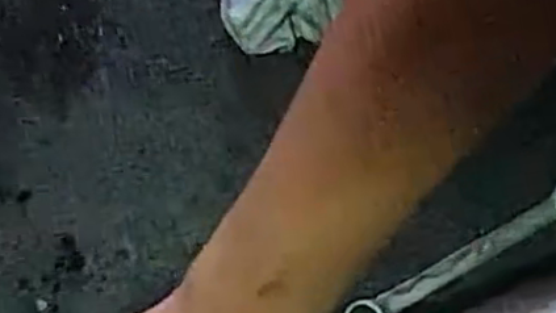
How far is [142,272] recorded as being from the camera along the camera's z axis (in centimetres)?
49.9

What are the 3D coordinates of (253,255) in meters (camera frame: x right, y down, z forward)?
(-0.010, 0.038, 0.332)

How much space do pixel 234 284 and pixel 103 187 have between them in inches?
7.87

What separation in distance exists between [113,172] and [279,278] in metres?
0.223

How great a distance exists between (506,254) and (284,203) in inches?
9.19

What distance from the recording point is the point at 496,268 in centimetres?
50.9

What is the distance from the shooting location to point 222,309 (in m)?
0.341

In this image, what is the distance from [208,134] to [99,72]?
0.079 m

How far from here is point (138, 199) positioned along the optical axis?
1.685ft

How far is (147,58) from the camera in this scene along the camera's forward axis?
537 millimetres

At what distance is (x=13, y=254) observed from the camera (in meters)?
0.500

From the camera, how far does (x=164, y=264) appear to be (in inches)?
19.72

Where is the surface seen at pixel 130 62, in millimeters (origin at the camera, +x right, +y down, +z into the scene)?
(-92, -59, 535)

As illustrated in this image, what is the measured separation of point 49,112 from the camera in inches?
20.80

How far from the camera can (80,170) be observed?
20.41 inches

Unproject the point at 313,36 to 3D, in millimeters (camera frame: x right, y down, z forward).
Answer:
(22, -74, 523)
